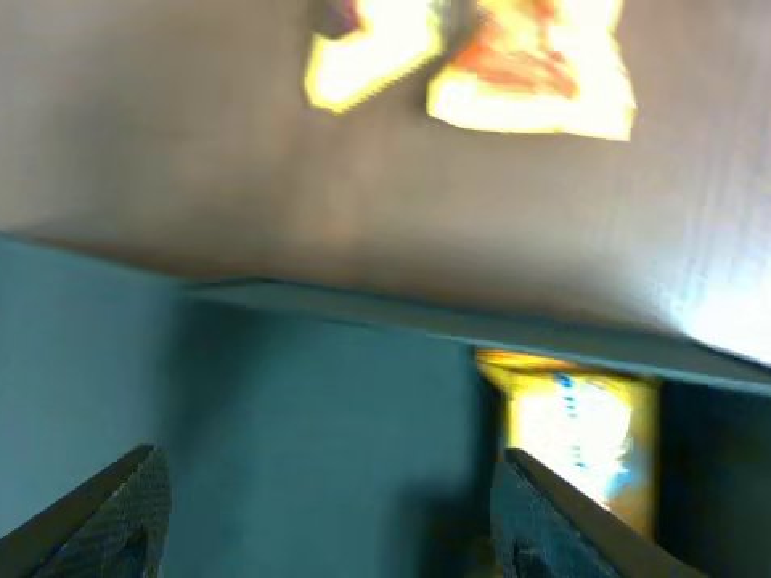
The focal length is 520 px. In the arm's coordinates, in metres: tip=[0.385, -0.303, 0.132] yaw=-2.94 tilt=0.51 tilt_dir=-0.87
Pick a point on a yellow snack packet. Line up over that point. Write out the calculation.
Yellow snack packet: pixel (535, 79)
Spot straight below the gripper: (406, 366)
Offset right in the image ≈ 0.049 m
Offset up in the image ≈ 0.110 m
Image right, in the arm's axes = (cos(yaw), sin(yaw)) = (cos(-2.94), sin(-2.94)) = (-0.980, -0.200)
Image up, in the arm's axes = (-sin(yaw), cos(yaw)) = (0.200, -0.980)
Move = offset right * image right + offset up * image up = 0.049 * (-0.980, -0.200) + 0.110 * (0.200, -0.980) = (-0.026, -0.118) m
Goal = tip + move = (0.385, -0.303) + (-0.026, -0.118) = (0.359, -0.421) m
Length of the move = sqrt((-0.026)^2 + (-0.118)^2) = 0.121 m
Already lined up (within 0.02 m)? 0.121 >= 0.02, so no
